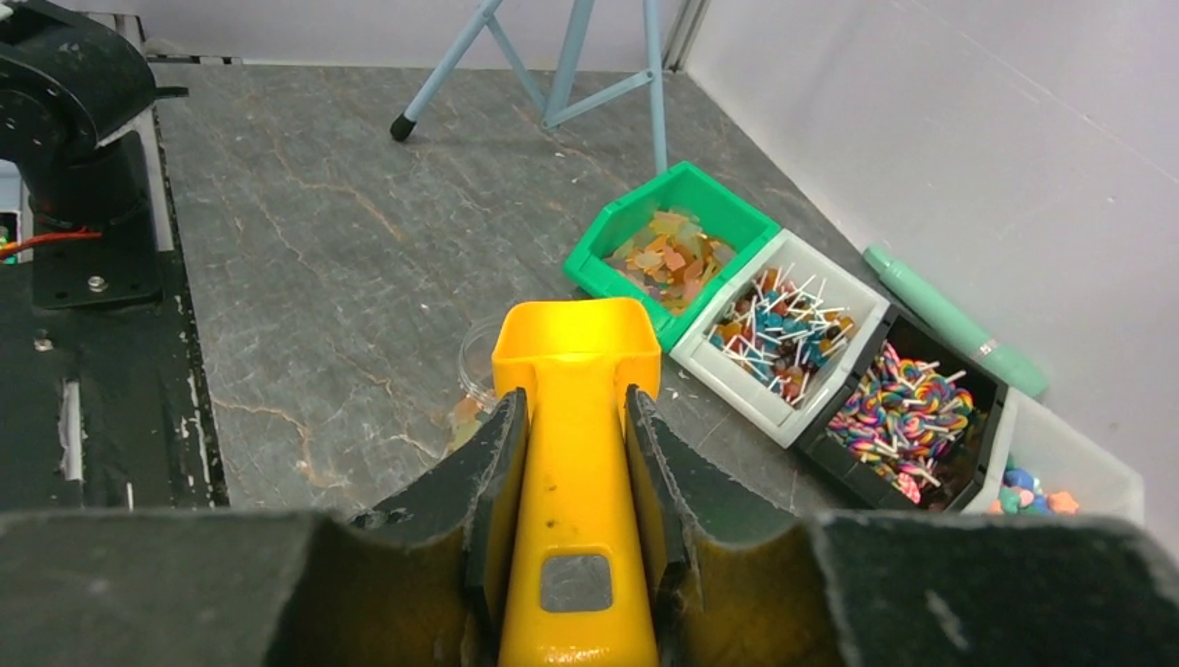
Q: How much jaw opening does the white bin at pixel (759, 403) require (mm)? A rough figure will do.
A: Best guess: 119 mm.
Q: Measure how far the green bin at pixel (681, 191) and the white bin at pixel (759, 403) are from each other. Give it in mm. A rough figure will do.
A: roughly 242 mm
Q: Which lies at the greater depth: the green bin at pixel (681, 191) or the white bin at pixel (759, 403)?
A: The green bin is the more distant one.
